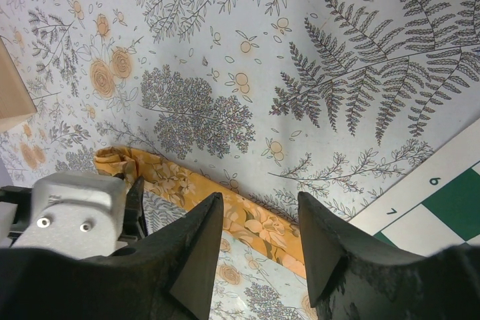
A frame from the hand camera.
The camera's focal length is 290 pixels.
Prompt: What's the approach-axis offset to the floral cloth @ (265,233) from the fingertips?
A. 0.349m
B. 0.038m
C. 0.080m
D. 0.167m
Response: B

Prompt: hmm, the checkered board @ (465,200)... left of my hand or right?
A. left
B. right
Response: B

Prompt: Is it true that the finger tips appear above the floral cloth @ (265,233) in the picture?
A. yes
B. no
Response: A

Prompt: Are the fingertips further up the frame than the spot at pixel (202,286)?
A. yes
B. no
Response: A

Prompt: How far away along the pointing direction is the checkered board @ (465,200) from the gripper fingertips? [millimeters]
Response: 15mm

